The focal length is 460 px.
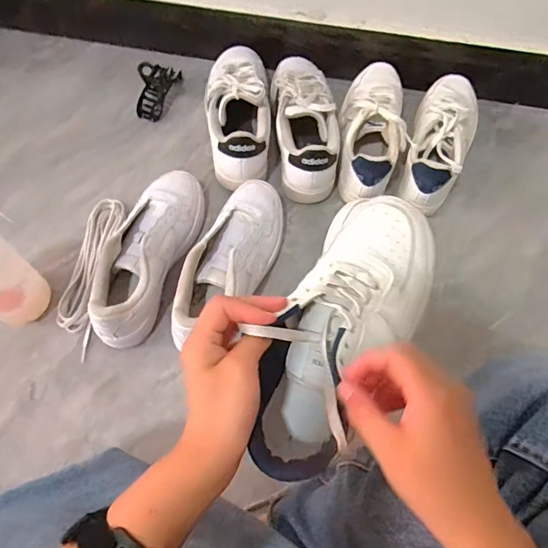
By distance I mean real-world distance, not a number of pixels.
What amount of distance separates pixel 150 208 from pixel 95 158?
190mm

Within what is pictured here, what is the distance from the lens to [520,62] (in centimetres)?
72.5

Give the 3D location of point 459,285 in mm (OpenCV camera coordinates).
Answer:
(258, 16, 644)

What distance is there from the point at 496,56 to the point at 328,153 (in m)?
0.357

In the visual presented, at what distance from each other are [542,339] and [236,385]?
47.0 centimetres

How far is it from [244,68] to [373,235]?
1.504 ft

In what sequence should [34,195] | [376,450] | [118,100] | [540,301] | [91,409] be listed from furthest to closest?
1. [118,100]
2. [34,195]
3. [540,301]
4. [91,409]
5. [376,450]

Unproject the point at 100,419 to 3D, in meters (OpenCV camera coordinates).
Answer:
(-0.212, 0.178, 0.565)

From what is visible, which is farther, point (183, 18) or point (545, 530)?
point (183, 18)

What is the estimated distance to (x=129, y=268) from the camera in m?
0.574

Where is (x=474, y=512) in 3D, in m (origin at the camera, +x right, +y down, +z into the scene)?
(0.114, 0.135, 0.262)

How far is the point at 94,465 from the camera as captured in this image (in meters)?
0.402

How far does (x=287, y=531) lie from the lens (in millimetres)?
421

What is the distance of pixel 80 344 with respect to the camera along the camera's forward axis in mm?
597

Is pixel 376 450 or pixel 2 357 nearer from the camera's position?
pixel 376 450

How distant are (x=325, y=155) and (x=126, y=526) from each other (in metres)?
0.488

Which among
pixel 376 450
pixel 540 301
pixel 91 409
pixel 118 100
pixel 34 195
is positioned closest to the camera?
pixel 376 450

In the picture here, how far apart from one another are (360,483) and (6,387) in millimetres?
446

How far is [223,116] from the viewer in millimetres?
661

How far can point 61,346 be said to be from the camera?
59.5 centimetres

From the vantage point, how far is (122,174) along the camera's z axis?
28.25 inches

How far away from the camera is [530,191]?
2.318 ft
